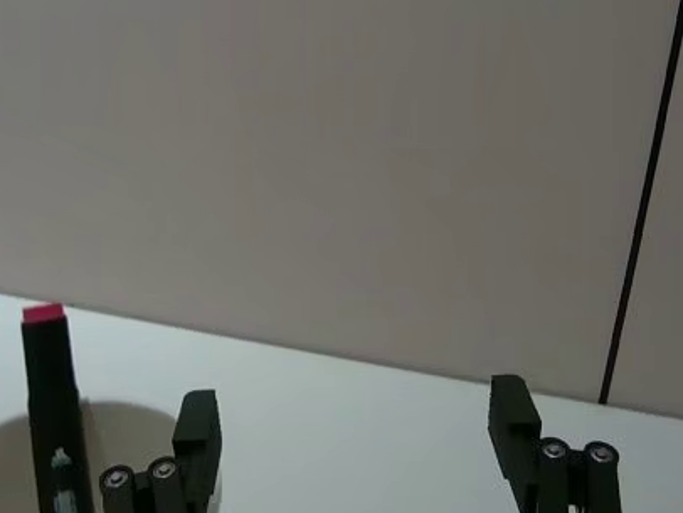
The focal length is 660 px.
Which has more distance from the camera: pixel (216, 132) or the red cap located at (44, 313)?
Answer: pixel (216, 132)
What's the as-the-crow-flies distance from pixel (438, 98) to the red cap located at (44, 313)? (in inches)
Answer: 8.7
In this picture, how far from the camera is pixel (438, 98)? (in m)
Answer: 0.343
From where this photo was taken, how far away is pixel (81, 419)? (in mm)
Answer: 206
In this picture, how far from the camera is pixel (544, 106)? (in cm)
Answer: 32.9
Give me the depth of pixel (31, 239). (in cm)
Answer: 48.0
